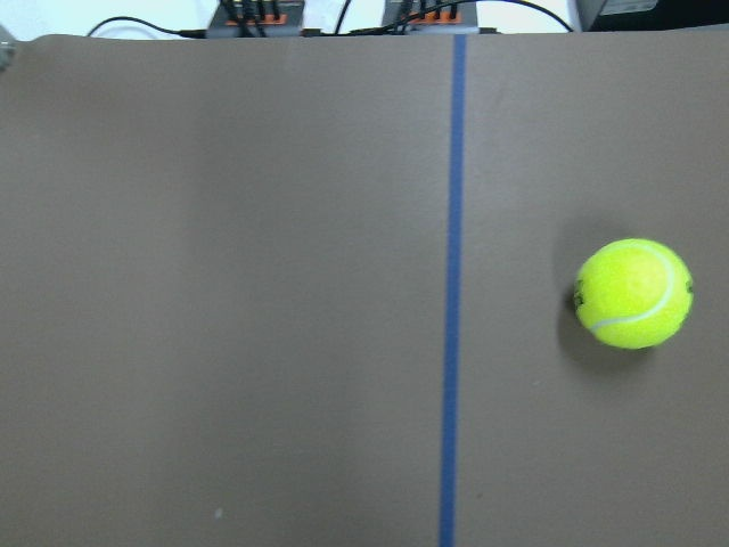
Query: Please report the distance between the lens and pixel 565,311. Give it in mm. Answer in a sentence.
Result: Seen from the camera, pixel 565,311 lies at a depth of 370 mm.
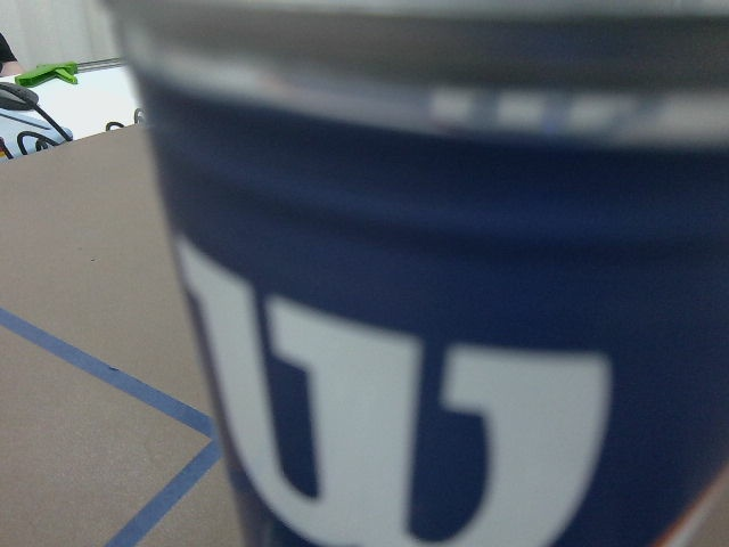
Query: Please report the distance between the lens and pixel 465,431. Give it in mm. Answer in a sentence.
Result: Seen from the camera, pixel 465,431 lies at a depth of 132 mm.
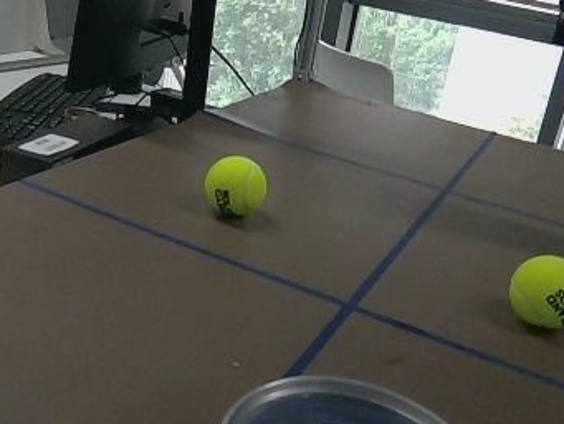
Query: Please report the distance between the lens and pixel 100,80. Give it in mm. Answer in a sentence.
Result: Seen from the camera, pixel 100,80 lies at a depth of 1160 mm.
